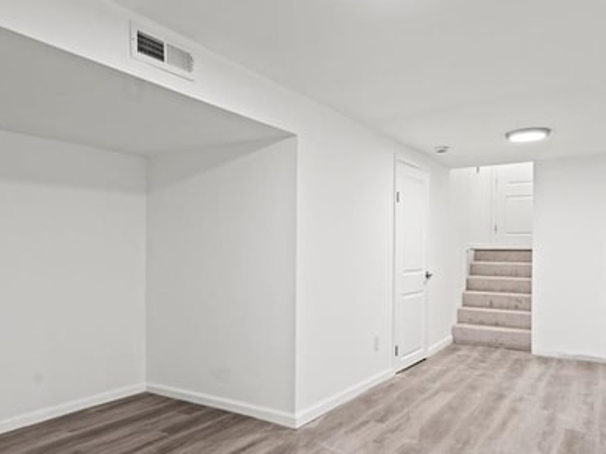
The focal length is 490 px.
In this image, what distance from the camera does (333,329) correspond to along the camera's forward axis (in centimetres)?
386

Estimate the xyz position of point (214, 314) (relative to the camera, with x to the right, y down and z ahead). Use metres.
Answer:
(-0.70, 0.70, 3.89)

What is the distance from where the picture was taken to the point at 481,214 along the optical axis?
798 centimetres

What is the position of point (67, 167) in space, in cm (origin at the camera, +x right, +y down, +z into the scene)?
(-178, -45, 372)

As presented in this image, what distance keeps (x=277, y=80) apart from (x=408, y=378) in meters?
3.09

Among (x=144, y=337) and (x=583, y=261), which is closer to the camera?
(x=144, y=337)

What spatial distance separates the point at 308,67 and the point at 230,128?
2.19ft

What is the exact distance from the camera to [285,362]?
3.47m

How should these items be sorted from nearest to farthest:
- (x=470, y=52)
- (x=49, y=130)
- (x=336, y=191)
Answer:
1. (x=470, y=52)
2. (x=49, y=130)
3. (x=336, y=191)

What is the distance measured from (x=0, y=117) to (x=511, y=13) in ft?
9.55

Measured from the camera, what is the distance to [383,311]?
4.62 m

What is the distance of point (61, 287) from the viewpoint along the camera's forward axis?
3655 millimetres

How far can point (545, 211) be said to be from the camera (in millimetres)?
5820

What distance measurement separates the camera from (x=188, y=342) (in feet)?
13.2

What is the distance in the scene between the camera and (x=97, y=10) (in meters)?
2.13

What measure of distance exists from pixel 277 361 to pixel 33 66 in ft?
7.79

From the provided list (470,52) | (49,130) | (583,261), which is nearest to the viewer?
(470,52)

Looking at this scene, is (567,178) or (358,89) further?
(567,178)

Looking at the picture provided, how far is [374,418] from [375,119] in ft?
7.70

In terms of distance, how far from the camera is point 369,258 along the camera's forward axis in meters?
4.39

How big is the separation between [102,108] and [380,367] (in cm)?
322

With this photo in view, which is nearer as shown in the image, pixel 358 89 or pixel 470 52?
pixel 470 52

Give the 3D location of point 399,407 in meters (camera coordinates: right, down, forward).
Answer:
(0.75, 1.41, 3.83)
